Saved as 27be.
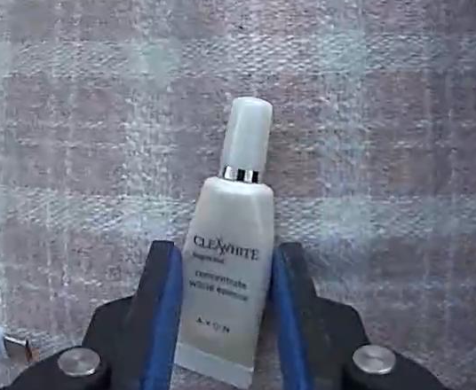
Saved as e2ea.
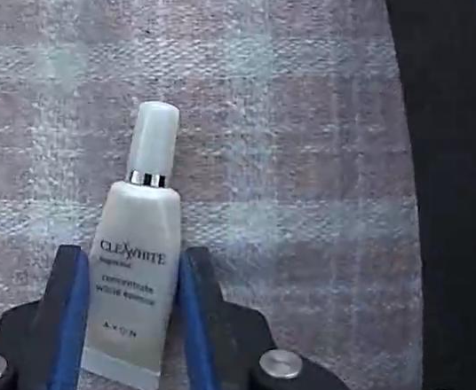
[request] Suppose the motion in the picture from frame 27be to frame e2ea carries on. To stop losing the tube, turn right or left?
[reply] left
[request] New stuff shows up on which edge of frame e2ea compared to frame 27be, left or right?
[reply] right
